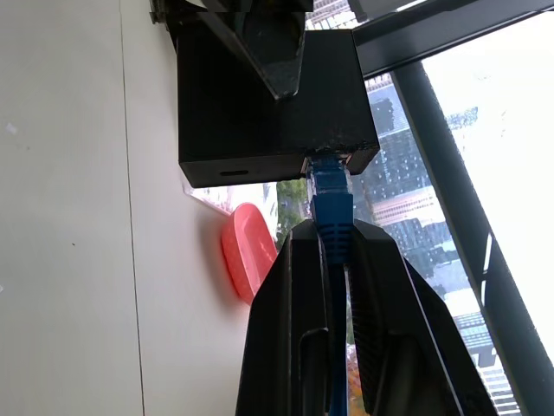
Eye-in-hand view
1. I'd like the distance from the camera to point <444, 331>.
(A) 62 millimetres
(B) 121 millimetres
A
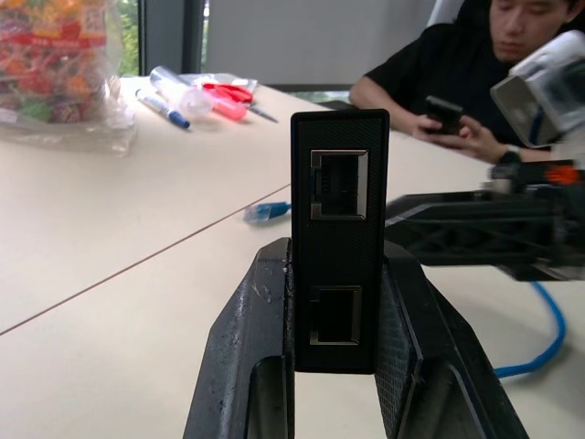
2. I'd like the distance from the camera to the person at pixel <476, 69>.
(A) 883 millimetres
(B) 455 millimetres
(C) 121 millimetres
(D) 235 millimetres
A
